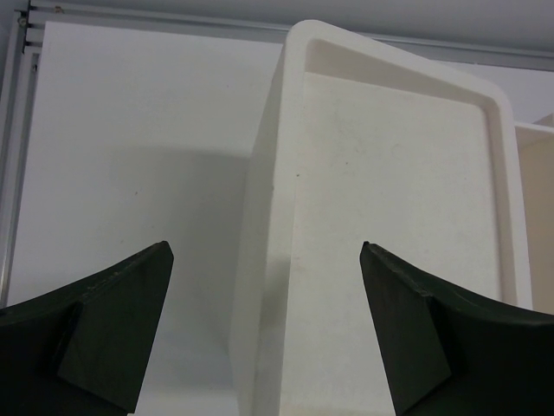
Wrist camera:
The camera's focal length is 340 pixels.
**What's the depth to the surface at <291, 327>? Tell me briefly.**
I'd say 8.3in.

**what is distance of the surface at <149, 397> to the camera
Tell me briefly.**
Its depth is about 15.6in.

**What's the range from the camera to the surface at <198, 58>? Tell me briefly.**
Around 19.8in.

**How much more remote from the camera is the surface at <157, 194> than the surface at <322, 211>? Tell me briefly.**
Roughly 8.6in farther from the camera.

